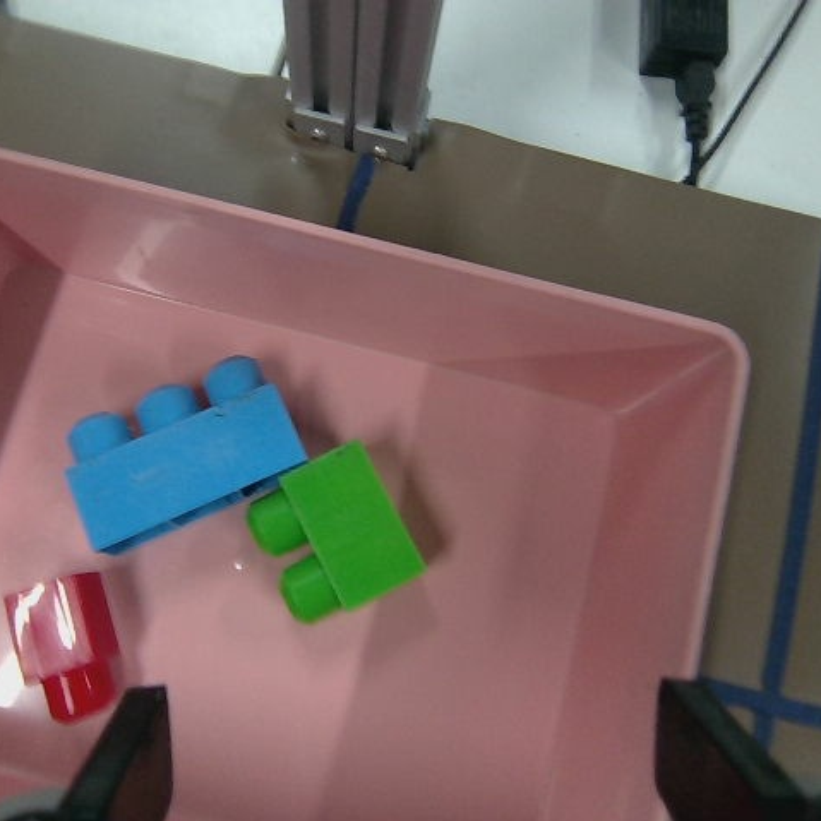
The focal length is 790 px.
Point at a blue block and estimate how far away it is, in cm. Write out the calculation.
Location: (196, 461)
Edge pixels: (75, 497), (285, 409)
Size in the image = sqrt((285 - 75)^2 + (497 - 409)^2) = 228 px
Physical size: about 9.4 cm
Distance from the camera = focal length * physical size / size in the image = 790 * 9.4 / 228 = 32.6 cm
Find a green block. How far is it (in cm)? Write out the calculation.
Location: (333, 506)
Edge pixels: (298, 469), (365, 602)
Size in the image = sqrt((365 - 298)^2 + (602 - 469)^2) = 149 px
Physical size: about 6.1 cm
Distance from the camera = focal length * physical size / size in the image = 790 * 6.1 / 149 = 32.3 cm
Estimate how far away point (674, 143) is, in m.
0.482
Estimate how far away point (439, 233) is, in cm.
38.9
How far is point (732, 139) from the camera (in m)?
0.476
